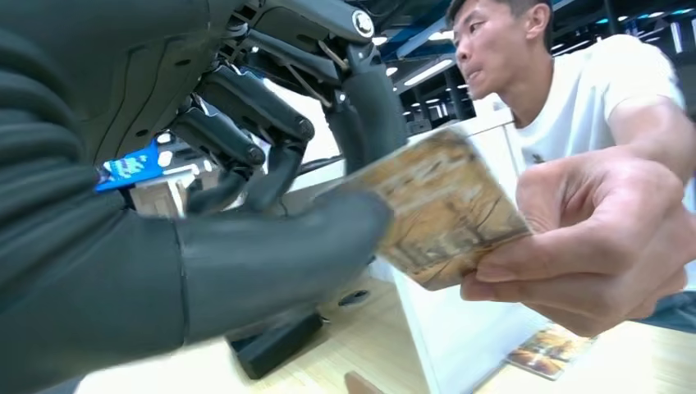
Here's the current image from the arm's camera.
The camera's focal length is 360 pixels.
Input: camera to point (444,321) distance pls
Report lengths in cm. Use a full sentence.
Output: The range from the camera to point (444,321) is 33.3 cm.
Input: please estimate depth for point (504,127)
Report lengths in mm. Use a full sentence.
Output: The camera is separated from point (504,127) by 380 mm.
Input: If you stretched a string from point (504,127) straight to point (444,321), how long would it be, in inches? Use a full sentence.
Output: The estimated distance from point (444,321) to point (504,127) is 8.4 in.
